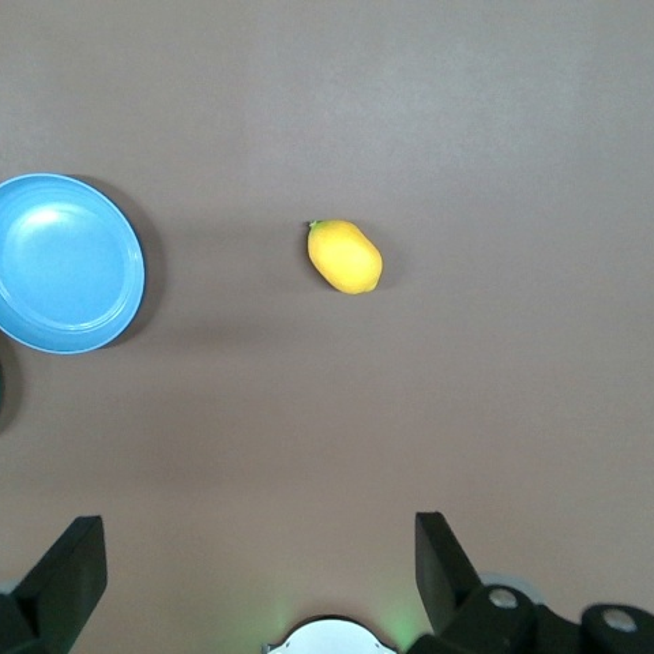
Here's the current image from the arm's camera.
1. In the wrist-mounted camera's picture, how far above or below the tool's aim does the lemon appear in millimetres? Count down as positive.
-91
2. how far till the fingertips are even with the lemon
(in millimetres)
382
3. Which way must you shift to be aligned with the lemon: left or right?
right
